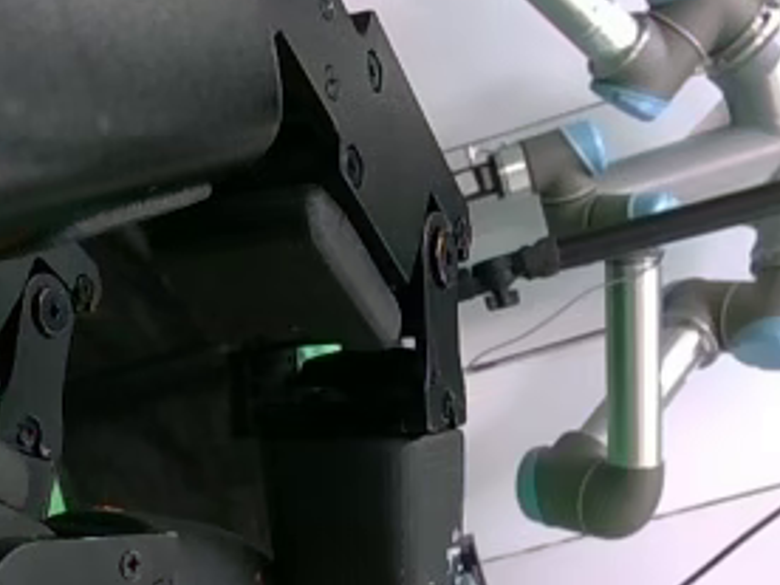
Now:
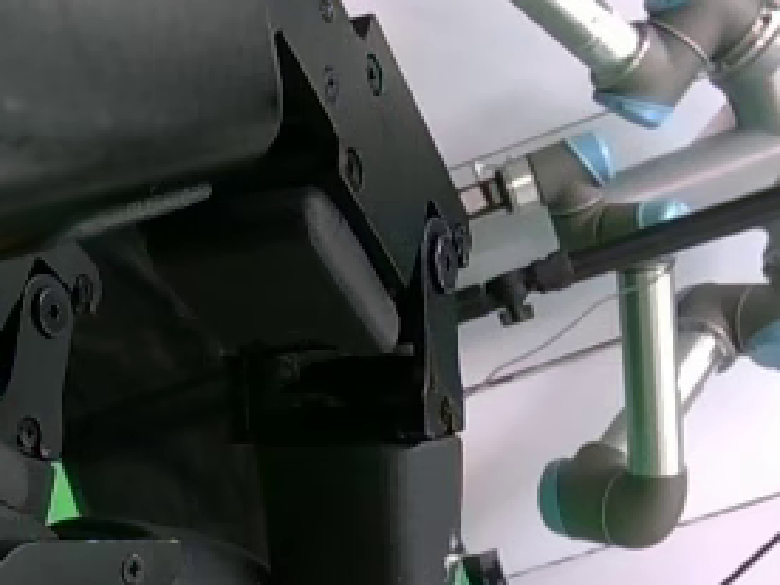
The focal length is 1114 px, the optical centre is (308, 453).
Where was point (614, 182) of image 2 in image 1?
[607, 173]
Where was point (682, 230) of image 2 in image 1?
[671, 223]
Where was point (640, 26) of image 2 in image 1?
[640, 18]
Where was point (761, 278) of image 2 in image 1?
[747, 276]
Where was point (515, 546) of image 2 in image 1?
[491, 532]
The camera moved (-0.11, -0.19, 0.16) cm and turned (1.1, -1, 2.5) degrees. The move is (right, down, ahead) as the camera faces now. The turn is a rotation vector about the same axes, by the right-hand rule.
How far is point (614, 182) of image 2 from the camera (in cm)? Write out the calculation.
In image 1: (607, 173)
Lens distortion: small
With the camera's turn undone = (607, 173) rotated by (-1.1, 1, -2.5) degrees = (614, 181)
Shift in y = 181 - 182 = -1 px, too small to triangulate
Depth ≈ 141.1 cm
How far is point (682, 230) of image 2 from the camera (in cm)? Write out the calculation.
In image 1: (671, 223)
Lens distortion: small
With the camera's turn undone = (671, 223) rotated by (-1.1, 1, -2.5) degrees = (681, 228)
Shift in y = 228 - 230 = -2 px, too small to triangulate
Depth ≈ 77.2 cm
